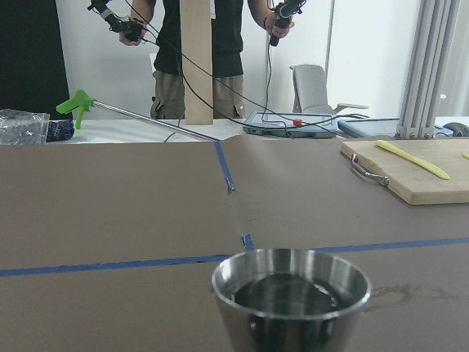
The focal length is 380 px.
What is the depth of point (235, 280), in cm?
18.4
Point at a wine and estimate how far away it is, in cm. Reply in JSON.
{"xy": [288, 293], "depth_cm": 18.5}
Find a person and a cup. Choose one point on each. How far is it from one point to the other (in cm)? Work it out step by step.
Person: at (230, 41), depth: about 158.8 cm
Cup: at (290, 318), depth: about 14.2 cm
Offset across the image: about 71.1 cm
Depth offset = 158.8 - 14.2 = 144.6 cm
Straight-line distance = sqrt(offset across the image^2 + depth offset^2) = sqrt(71.1^2 + 144.6^2) = 161.1 cm
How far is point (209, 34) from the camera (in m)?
1.193
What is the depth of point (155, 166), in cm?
57.8
